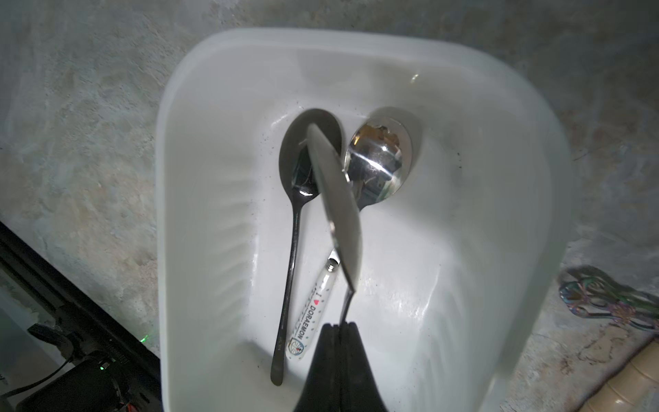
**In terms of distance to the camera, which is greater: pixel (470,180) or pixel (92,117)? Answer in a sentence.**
My answer is pixel (92,117).

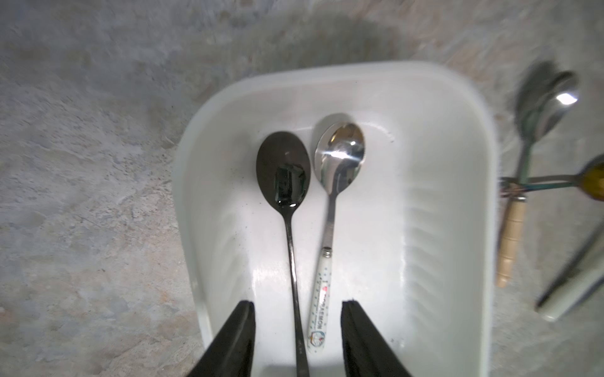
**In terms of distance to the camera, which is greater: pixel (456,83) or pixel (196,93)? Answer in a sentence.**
My answer is pixel (196,93).

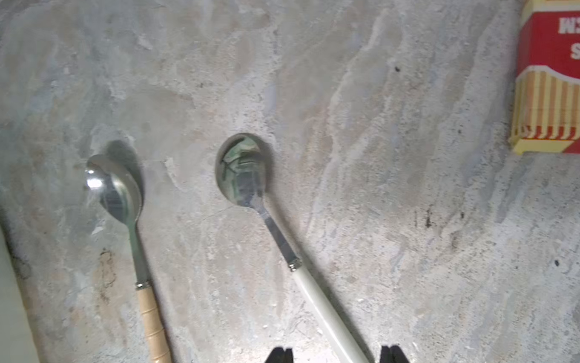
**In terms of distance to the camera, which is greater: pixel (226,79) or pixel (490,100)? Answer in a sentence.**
My answer is pixel (226,79).

